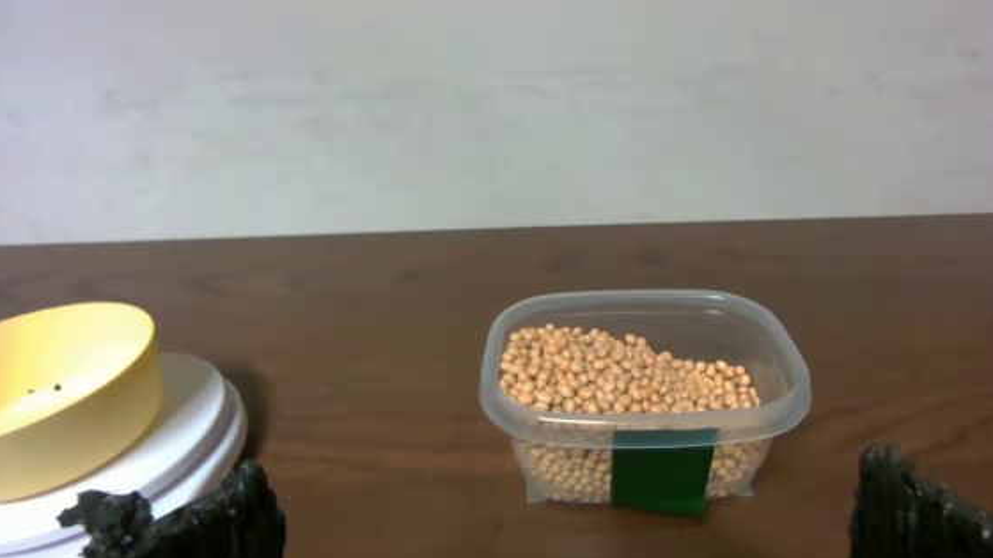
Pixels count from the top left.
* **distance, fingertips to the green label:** 182 mm
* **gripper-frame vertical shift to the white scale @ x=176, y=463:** down: 113 mm
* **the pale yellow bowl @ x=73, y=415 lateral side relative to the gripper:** left
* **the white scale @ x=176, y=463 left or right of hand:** left
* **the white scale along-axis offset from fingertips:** 154 mm
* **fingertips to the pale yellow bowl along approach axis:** 135 mm
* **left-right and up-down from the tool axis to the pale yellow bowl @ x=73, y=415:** left: 211 mm, down: 72 mm
